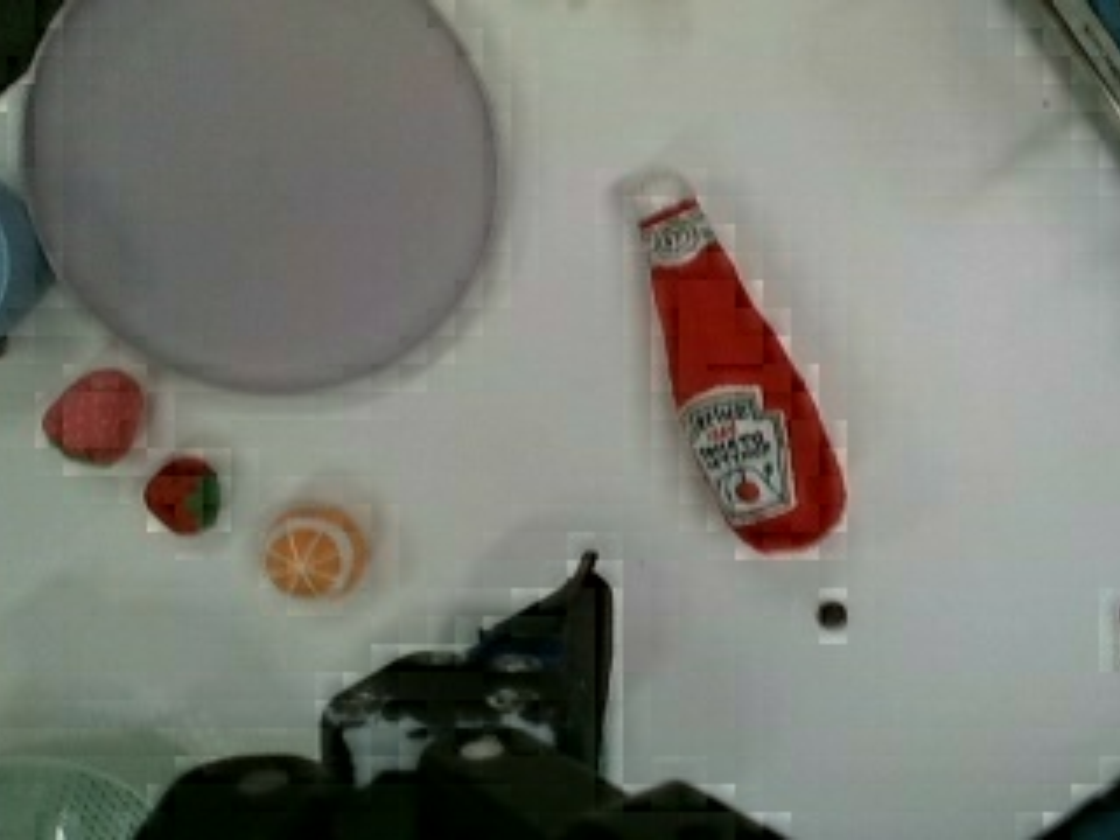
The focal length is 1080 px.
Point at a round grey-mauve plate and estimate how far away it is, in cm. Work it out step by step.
Pixel: (264, 148)
Opposite edges: (33, 196), (495, 196)
Size in pixels = 495 - 33 = 462 px
Real size: about 22.5 cm
Distance from the camera = focal length * real size / size in pixels = 1080 * 22.5 / 462 = 52.6 cm
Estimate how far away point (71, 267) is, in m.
0.55
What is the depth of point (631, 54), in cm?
58.9
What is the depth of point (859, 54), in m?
0.59
